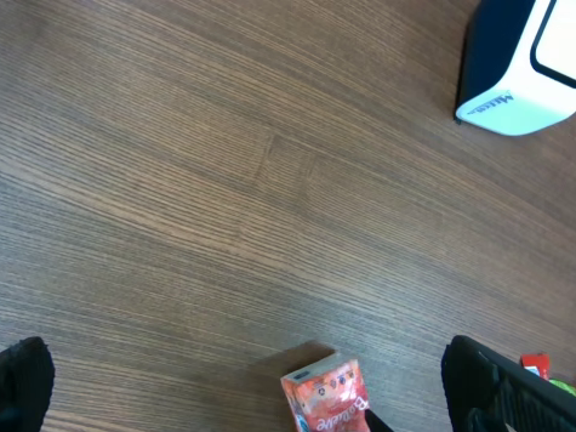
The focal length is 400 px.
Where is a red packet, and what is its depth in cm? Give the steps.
Position in the image: (325, 388)
Edges: (293, 414), (365, 390)
Span in pixels = √((365 - 293)² + (414 - 390)²) = 76 px
Physical span ≈ 5.3 cm
Depth = focal length × physical span / span in pixels = 400 × 5.3 / 76 = 27.9 cm
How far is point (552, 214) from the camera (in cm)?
39.4
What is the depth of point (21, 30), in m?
0.236
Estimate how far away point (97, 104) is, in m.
0.250
